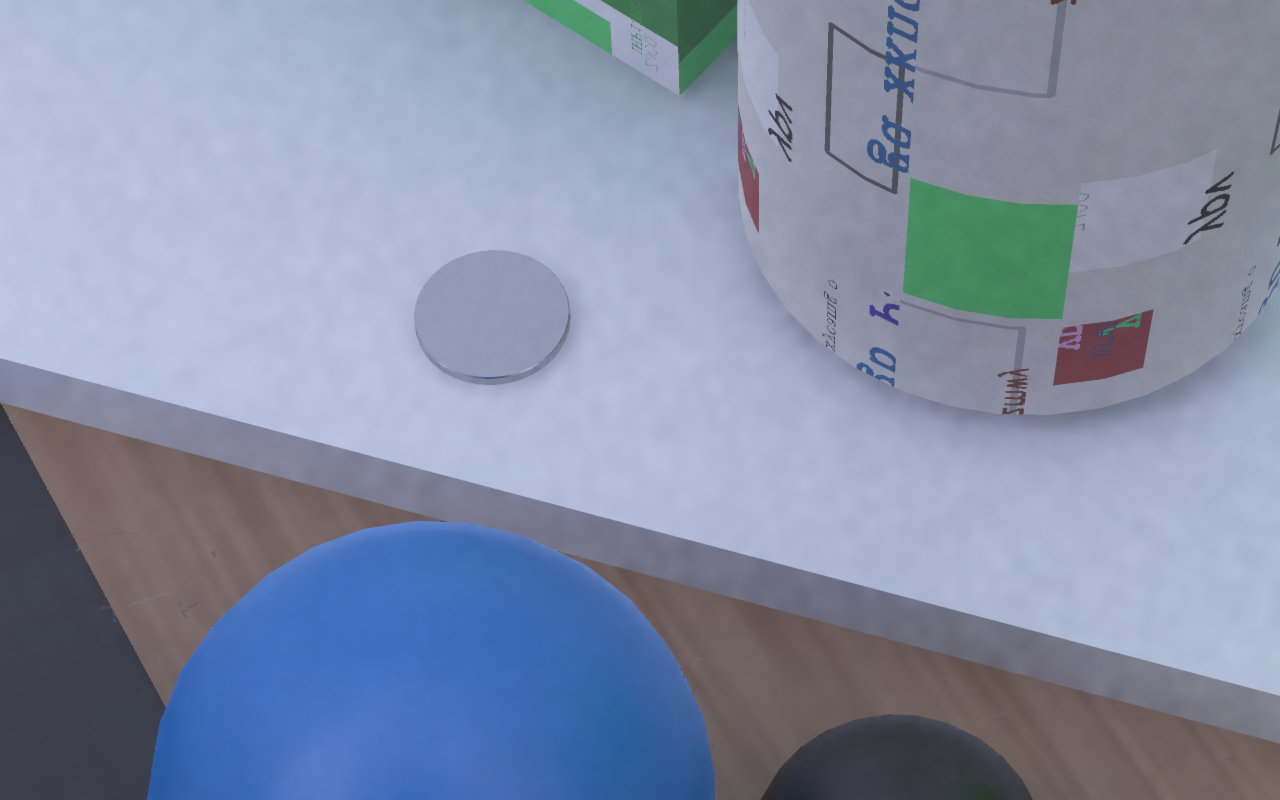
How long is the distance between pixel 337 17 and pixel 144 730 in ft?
0.40

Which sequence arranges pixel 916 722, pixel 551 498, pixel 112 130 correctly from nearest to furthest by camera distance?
pixel 916 722, pixel 551 498, pixel 112 130

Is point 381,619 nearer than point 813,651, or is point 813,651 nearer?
point 381,619

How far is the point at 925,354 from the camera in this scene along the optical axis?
0.47 m

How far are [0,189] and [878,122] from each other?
151mm

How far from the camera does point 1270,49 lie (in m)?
0.42

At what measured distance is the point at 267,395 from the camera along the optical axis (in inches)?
19.28

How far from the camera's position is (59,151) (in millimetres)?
515

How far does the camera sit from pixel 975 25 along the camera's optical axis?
16.03 inches

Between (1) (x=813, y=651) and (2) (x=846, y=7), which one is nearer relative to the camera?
(2) (x=846, y=7)

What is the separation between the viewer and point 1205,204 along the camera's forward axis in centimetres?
44.3

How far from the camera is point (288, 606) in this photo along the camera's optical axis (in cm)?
40.9

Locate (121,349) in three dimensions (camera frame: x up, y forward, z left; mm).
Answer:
(7, 495, 77)

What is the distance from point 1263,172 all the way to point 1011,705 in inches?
3.32

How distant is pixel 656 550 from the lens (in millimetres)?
480

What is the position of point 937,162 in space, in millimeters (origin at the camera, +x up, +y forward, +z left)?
(31, 432, -38)

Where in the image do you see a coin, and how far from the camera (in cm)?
[492, 317], 49.4 cm
